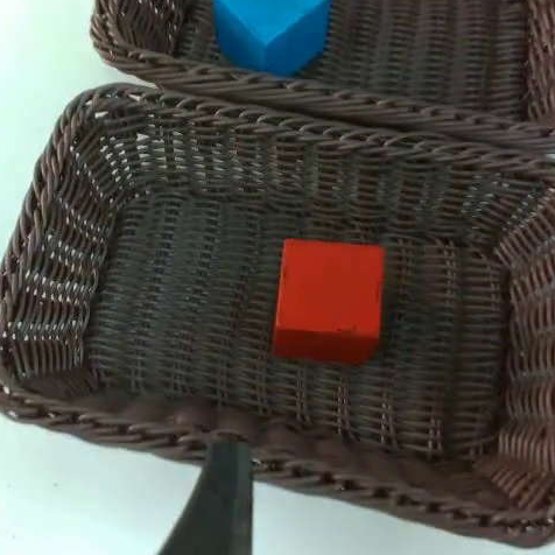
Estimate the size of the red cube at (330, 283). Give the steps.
True size ≈ 6.3 cm
Edge pixels: (324, 360), (334, 242)
Size in the image = √((334 − 324)² + (360 − 242)²) = 118 px
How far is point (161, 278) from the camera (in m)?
0.402
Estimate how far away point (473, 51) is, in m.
0.445
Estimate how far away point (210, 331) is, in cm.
39.0
